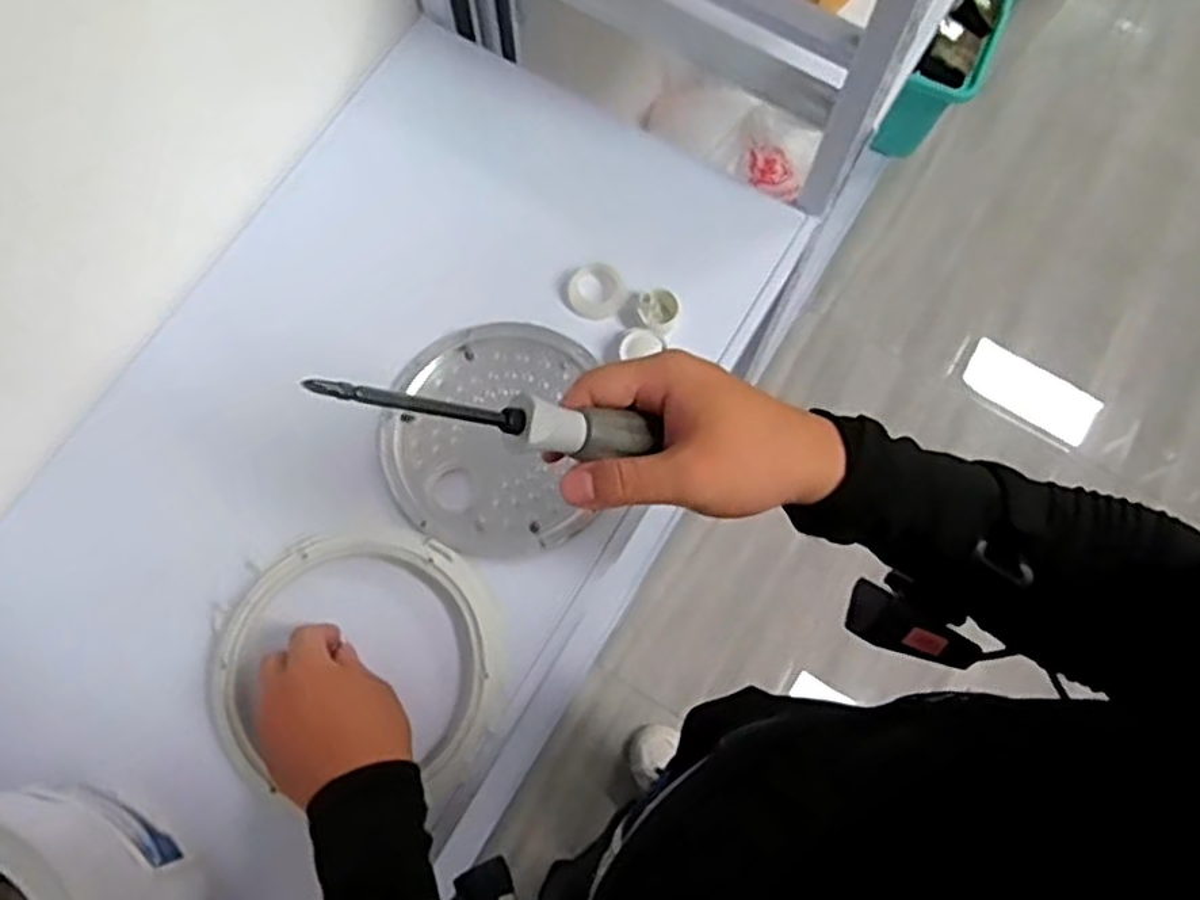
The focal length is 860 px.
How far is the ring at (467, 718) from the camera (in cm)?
60.4
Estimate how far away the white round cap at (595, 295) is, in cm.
69.2
